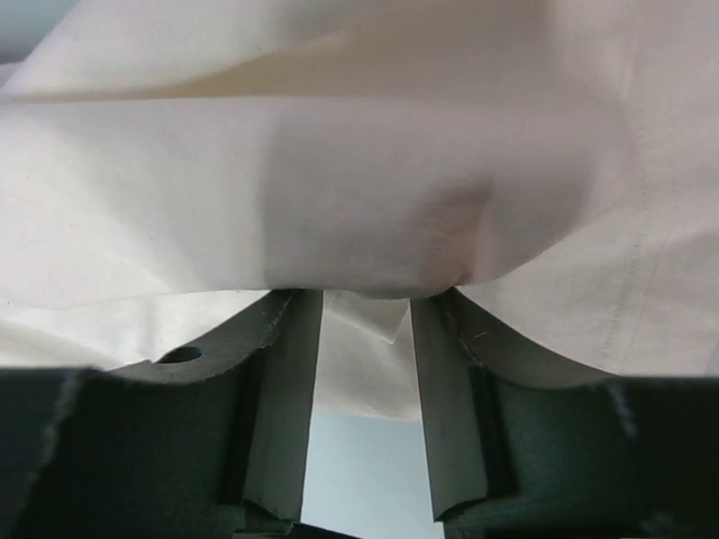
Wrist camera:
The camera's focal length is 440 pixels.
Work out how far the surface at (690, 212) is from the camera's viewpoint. I'd say 4.9 in.
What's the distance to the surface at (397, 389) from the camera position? It's roughly 7.4 in from the lens.
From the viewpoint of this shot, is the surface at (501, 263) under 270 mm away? yes
